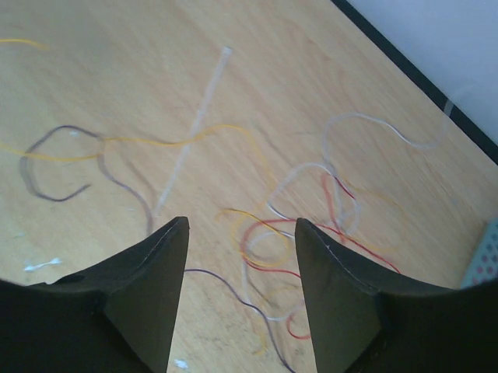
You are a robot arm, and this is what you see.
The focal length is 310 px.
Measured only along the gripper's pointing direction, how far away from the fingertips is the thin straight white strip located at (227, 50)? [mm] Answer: 320 mm
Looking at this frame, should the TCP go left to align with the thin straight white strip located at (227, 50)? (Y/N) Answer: Y
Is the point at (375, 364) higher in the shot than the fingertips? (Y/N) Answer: N
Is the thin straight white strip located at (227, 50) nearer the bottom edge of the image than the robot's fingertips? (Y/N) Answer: N
